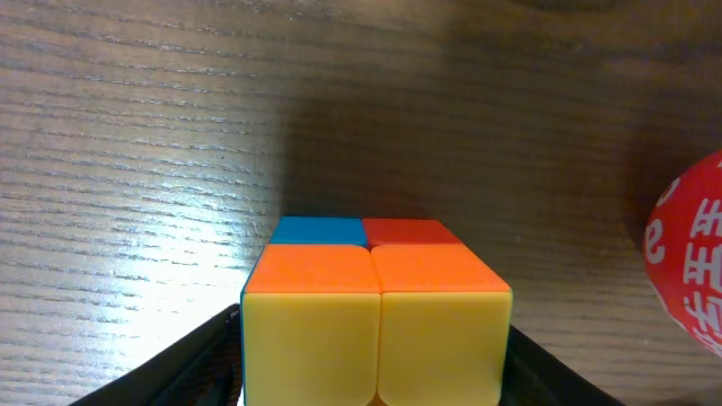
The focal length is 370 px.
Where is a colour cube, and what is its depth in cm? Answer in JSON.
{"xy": [377, 303], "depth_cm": 6.4}
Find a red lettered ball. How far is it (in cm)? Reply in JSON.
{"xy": [683, 232], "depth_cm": 8.9}
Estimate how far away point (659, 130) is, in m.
0.114
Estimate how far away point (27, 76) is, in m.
0.097
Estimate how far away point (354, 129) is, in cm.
10.7
